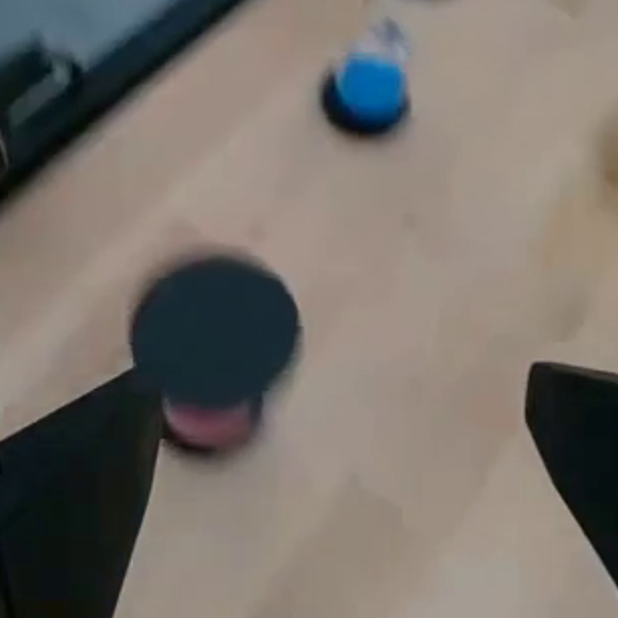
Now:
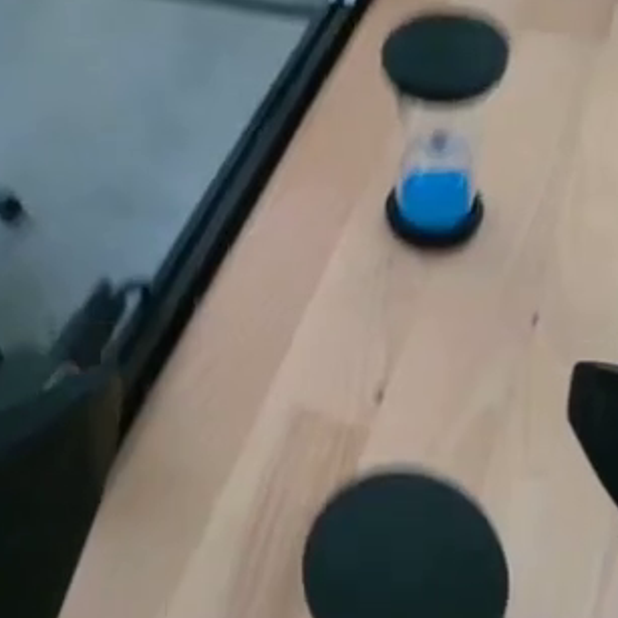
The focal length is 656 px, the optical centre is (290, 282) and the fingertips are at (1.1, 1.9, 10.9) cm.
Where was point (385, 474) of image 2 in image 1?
[227, 261]
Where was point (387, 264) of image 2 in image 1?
[306, 129]
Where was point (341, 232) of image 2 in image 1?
[277, 87]
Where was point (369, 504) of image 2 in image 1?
[207, 281]
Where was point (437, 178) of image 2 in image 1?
[377, 68]
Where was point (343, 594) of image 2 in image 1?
[160, 328]
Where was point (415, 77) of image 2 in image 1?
out of view
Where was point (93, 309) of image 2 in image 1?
[18, 64]
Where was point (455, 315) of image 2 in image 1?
[348, 193]
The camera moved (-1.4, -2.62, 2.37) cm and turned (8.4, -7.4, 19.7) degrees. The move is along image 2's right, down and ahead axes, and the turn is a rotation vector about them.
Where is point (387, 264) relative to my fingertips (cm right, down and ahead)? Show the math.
Match in image 1: (306, 129)
Lens distortion: small
Corrected for the turn = (306, 129) rotated by (-8.4, 7.4, -19.7) degrees = (353, 215)
Parallax in y = 215 - 264 = -49 px
Pixels from centre = 215 - 282 = -67 px
Depth = (focal length * move down - pixels from centre * move ahead) / parallax = (656 * (-2.62) - (-67) * 2.37) / (-49) = (-1718.72 - (-158.79)) / (-49) = -1559.93 / (-49) = 31.8 cm
Right of the camera = (x - centre x) * depth / focal length = (387 - 290) * 31.8 / 656 = 4.7 cm
Down from the camera = (y - centre y) * depth / focal length = (264 - 282) * 31.8 / 656 = -0.9 cm
Offset = (right, down, depth) - fingertips = (4.7, -0.9, 31.8) - (1.1, 1.9, 10.9) = (3.6, -2.8, 20.9) cm
Is that point where the fingertips would close? no
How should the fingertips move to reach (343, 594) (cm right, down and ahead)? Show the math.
Match in image 1: (160, 328)
Lens distortion: small
Corrected for the turn = (160, 328) rotated by (-8.4, 7.4, -19.7) degrees = (282, 451)
Parallax in y = 451 - 594 = -143 px
Pixels from centre = 451 - 282 = 169 px
Depth = (focal length * move down - pixels from centre * move ahead) / parallax = (656 * (-2.62) - 169 * 2.37) / (-143) = (-1718.72 - 400.53) / (-143) = -2119.25 / (-143) = 14.8 cm
Right of the camera = (x - centre x) * depth / focal length = (343 - 290) * 14.8 / 656 = 1.2 cm
Down from the camera = (y - centre y) * depth / focal length = (594 - 282) * 14.8 / 656 = 7.0 cm
Offset = (right, down, depth) - fingertips = (1.2, 7.0, 14.8) - (1.1, 1.9, 10.9) = (0.1, 5.1, 3.9) cm
Is that point where the fingertips would close? no
